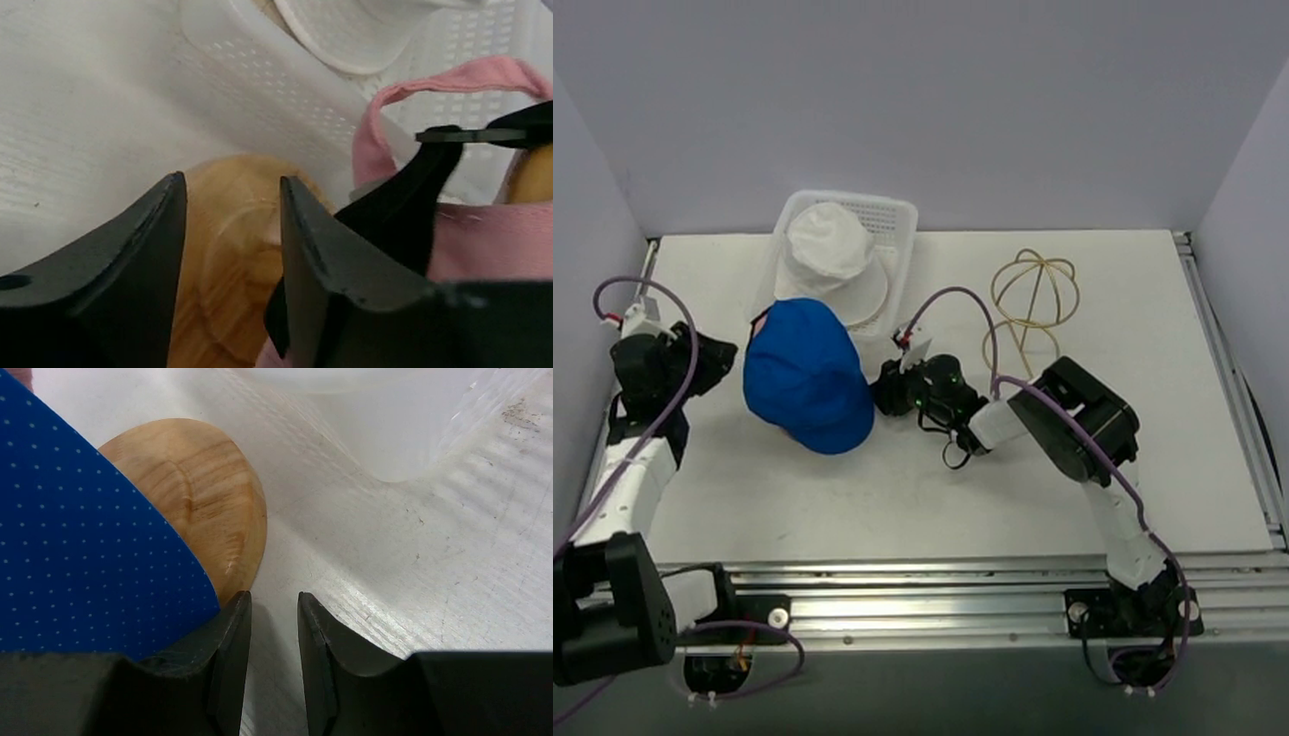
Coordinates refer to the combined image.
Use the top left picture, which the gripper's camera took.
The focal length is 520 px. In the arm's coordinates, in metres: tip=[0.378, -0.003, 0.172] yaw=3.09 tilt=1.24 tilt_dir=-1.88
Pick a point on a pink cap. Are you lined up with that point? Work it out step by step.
Pink cap: pixel (535, 224)
Going straight down, the gripper lands at: (63, 217)
Offset right in the image ≈ 0.057 m
Offset up in the image ≈ -0.011 m
Image right, in the arm's axes = (cos(yaw), sin(yaw)) = (cos(3.09), sin(3.09)) = (-0.999, 0.052)
Image up, in the arm's axes = (-sin(yaw), cos(yaw)) = (-0.052, -0.999)
Move = offset right · image right + offset up · image up = 0.057 · (-0.999, 0.052) + (-0.011) · (-0.052, -0.999) = (-0.056, 0.014) m
Goal = tip + move = (0.378, -0.003) + (-0.056, 0.014) = (0.322, 0.011) m
Distance to move = √((-0.056)² + 0.014²) = 0.058 m
Lined up (within 0.02 m)? 0.058 ≥ 0.02, so no
